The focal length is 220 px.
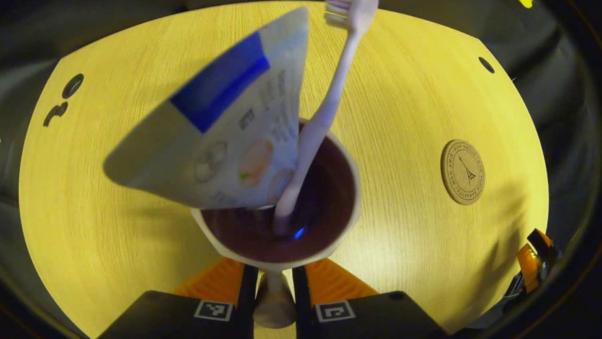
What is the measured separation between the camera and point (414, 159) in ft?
0.706

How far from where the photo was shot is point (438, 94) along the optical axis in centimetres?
24.8

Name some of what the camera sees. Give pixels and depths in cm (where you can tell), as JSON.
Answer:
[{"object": "round brown coaster", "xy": [463, 171]}, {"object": "pale pink toothbrush", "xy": [341, 61]}, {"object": "beige cup", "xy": [350, 212], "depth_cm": 9.6}]

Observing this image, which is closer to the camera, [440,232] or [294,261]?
[294,261]

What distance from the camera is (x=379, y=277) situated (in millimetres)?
182

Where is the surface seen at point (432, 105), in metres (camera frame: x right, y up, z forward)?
(0.181, 0.092, 0.240)

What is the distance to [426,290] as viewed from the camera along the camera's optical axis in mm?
181

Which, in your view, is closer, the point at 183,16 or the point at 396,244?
the point at 396,244

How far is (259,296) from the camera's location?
0.281ft

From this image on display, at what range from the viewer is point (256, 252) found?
95 millimetres

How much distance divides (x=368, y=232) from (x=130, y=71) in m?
0.359

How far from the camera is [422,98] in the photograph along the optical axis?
0.240 meters

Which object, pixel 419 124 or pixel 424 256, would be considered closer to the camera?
pixel 424 256

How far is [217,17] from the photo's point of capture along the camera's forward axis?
8.85 inches

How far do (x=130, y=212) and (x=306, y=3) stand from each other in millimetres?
418

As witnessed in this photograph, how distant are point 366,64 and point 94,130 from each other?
1.180 ft

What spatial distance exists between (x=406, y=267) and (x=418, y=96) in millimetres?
233

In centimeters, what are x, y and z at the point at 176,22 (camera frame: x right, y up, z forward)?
(-18.7, 25.8, 21.4)
